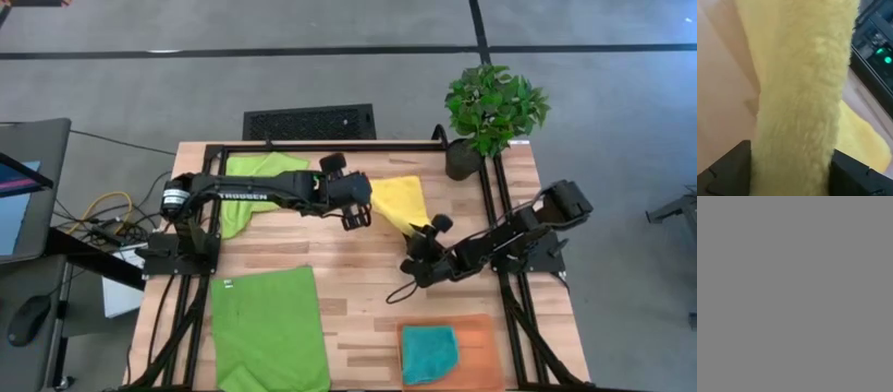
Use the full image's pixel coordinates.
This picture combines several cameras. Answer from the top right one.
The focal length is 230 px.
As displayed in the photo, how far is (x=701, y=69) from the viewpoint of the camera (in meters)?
0.180

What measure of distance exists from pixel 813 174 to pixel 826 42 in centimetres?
5.0

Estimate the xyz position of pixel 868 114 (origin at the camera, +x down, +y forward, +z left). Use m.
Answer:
(0.023, 0.327, -0.098)

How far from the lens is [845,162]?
82 millimetres

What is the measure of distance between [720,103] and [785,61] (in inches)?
3.90

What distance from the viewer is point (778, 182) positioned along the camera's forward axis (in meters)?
0.083

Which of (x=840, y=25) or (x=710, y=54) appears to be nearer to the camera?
(x=840, y=25)

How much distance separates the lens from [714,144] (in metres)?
0.147

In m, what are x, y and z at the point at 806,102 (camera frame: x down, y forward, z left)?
(0.002, 0.086, -0.004)

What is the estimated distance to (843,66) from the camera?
0.092 meters

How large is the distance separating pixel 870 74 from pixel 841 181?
0.333 metres

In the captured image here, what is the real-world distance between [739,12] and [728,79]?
122mm

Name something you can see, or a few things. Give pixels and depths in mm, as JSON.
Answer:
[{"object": "yellow towel", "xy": [793, 171], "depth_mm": 83}]

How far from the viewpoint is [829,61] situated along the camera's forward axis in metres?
0.089

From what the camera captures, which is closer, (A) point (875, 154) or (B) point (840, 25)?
(B) point (840, 25)

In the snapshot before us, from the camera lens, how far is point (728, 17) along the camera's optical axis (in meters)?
0.255

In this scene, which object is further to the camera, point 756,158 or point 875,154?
point 875,154

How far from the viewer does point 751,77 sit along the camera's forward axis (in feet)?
0.707
